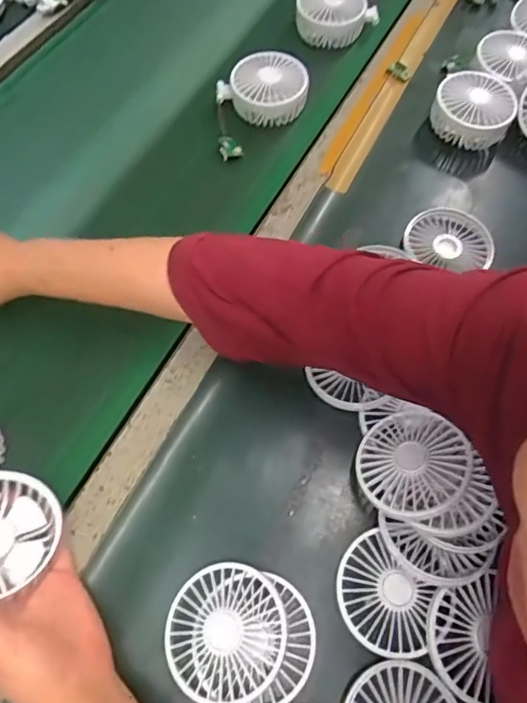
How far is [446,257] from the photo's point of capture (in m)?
0.52

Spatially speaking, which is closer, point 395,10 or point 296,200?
point 296,200

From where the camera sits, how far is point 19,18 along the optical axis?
0.69 m

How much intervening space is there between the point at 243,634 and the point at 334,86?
65.5 centimetres

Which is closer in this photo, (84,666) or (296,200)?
(84,666)

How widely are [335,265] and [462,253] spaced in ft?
0.73

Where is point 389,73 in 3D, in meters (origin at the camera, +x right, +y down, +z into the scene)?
(0.152, -0.334, 0.605)

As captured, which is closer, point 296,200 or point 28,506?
point 28,506

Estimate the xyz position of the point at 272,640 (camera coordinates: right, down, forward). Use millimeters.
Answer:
(7, 202, 379)

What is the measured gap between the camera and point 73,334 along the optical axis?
0.54 metres

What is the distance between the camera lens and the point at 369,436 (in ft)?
1.43

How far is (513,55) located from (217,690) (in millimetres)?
680

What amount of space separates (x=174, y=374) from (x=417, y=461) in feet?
0.71

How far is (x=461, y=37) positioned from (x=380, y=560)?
626 millimetres

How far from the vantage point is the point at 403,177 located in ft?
1.81

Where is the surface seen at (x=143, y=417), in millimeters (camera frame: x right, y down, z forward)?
(-103, 56, 462)

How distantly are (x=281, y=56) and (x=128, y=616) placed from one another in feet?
1.91

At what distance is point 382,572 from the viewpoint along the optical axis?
1.329 feet

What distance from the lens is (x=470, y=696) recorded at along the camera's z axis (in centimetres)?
37.1

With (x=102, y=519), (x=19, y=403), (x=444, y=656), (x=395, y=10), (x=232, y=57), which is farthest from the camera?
(x=395, y=10)

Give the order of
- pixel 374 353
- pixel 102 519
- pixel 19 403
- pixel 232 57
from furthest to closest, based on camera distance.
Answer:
pixel 232 57, pixel 19 403, pixel 102 519, pixel 374 353

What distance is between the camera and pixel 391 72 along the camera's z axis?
0.60m

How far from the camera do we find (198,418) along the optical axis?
0.46m
